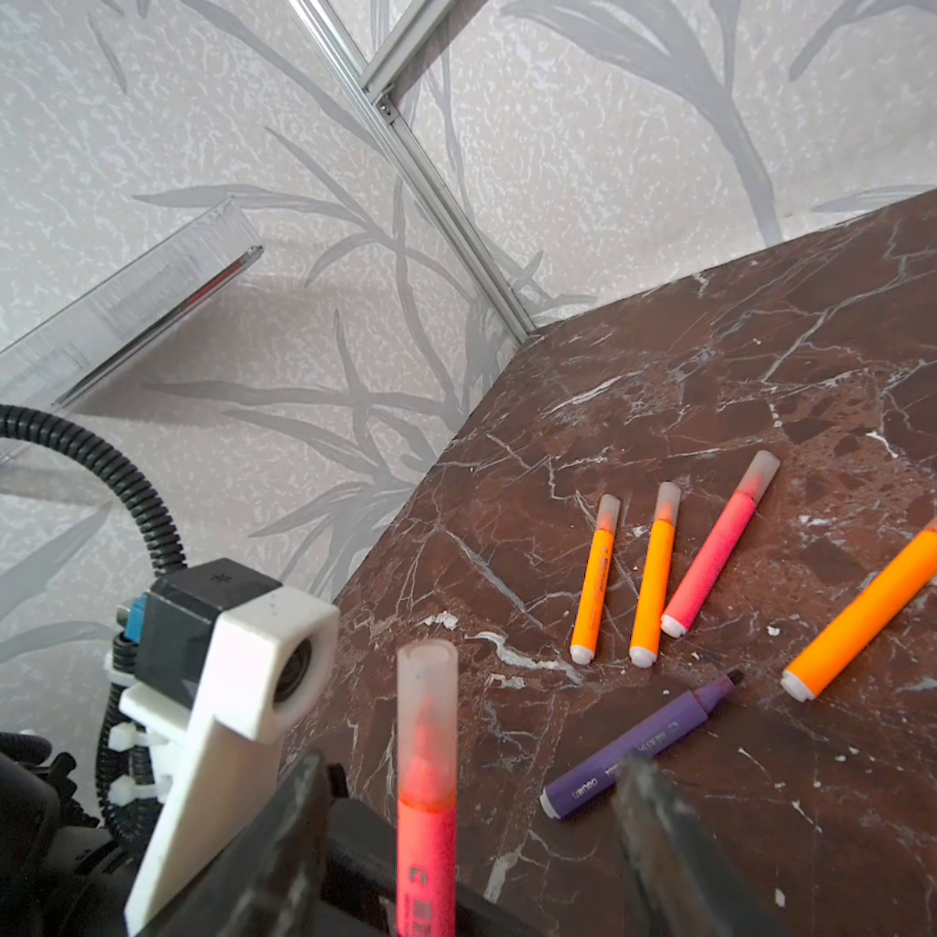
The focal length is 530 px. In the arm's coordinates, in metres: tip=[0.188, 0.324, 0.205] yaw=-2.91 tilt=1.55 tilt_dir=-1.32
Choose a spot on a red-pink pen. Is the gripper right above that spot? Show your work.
Red-pink pen: pixel (425, 852)
Going straight down, the gripper lands: below the picture
Gap right in the picture ≈ -0.039 m
Gap up in the picture ≈ 0.014 m
Picture right, in the arm's axes = (cos(yaw), sin(yaw)) = (cos(-2.91), sin(-2.91)) = (-0.973, -0.230)
Picture up, in the arm's axes = (-sin(yaw), cos(yaw)) = (0.230, -0.973)
Move = gap right * picture right + gap up * picture up = -0.039 * (-0.973, -0.230) + 0.014 * (0.230, -0.973) = (0.041, -0.005) m
Target = tip + move = (0.188, 0.324) + (0.041, -0.005) = (0.229, 0.319) m
Length of the move = sqrt(0.041^2 + (-0.005)^2) = 0.041 m
Lined up (within 0.02 m)? 0.041 >= 0.02, so no
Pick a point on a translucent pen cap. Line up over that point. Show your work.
Translucent pen cap: pixel (427, 705)
Going straight down, the gripper lands: below the picture
Gap right in the picture ≈ -0.021 m
Gap up in the picture ≈ 0.033 m
Picture right, in the arm's axes = (cos(yaw), sin(yaw)) = (cos(-2.91), sin(-2.91)) = (-0.973, -0.230)
Picture up, in the arm's axes = (-sin(yaw), cos(yaw)) = (0.230, -0.973)
Move = gap right * picture right + gap up * picture up = -0.021 * (-0.973, -0.230) + 0.033 * (0.230, -0.973) = (0.028, -0.027) m
Target = tip + move = (0.188, 0.324) + (0.028, -0.027) = (0.216, 0.297) m
Length of the move = sqrt(0.028^2 + (-0.027)^2) = 0.039 m
Lined up already (within 0.02 m)? 0.039 >= 0.02, so no
